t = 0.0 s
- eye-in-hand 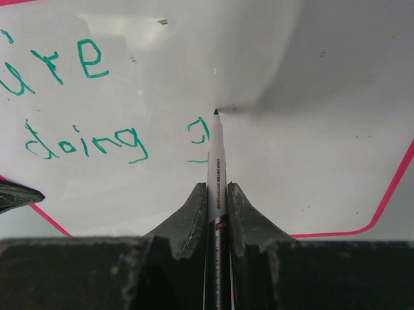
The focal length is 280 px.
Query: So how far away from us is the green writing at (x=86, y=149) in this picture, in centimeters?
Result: 22.3 cm
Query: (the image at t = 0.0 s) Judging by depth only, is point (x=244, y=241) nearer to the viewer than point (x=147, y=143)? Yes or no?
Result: yes
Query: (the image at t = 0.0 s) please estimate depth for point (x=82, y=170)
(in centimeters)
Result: 24.3 cm
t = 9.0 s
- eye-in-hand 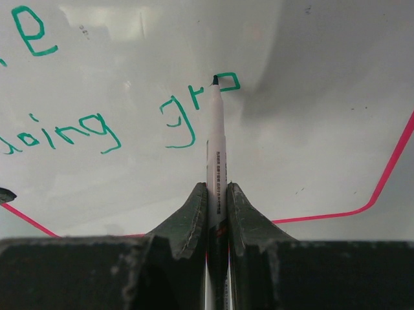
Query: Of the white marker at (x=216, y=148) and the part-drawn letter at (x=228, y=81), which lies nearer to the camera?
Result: the white marker
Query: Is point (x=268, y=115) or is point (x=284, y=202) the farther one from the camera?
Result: point (x=284, y=202)
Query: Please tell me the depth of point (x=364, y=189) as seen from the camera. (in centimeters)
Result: 24.8 cm
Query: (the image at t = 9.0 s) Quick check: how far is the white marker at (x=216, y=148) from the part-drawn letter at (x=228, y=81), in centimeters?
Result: 4.7 cm
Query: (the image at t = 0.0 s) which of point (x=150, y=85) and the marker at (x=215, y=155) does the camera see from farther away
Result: point (x=150, y=85)
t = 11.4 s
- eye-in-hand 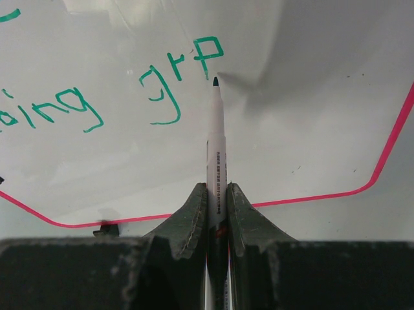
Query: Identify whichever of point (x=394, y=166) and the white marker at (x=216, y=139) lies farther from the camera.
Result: point (x=394, y=166)
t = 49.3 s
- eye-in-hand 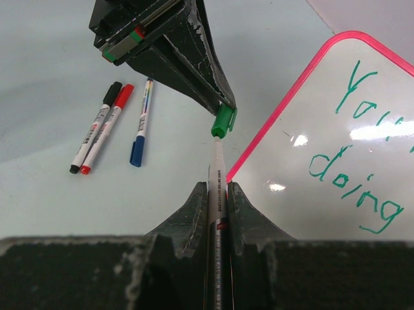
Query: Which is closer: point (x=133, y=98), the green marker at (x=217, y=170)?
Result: the green marker at (x=217, y=170)
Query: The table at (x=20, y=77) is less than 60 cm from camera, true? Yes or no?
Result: yes
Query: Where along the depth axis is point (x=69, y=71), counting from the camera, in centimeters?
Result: 38.6 cm
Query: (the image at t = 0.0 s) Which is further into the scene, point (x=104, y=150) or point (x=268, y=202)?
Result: point (x=268, y=202)
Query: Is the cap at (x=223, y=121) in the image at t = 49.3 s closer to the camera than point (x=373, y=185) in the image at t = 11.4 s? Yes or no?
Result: yes
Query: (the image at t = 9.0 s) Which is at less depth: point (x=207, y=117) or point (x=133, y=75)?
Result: point (x=133, y=75)
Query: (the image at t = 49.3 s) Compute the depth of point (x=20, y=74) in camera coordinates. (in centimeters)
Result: 36.6 cm
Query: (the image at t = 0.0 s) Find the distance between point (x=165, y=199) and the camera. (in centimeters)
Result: 27.1 cm
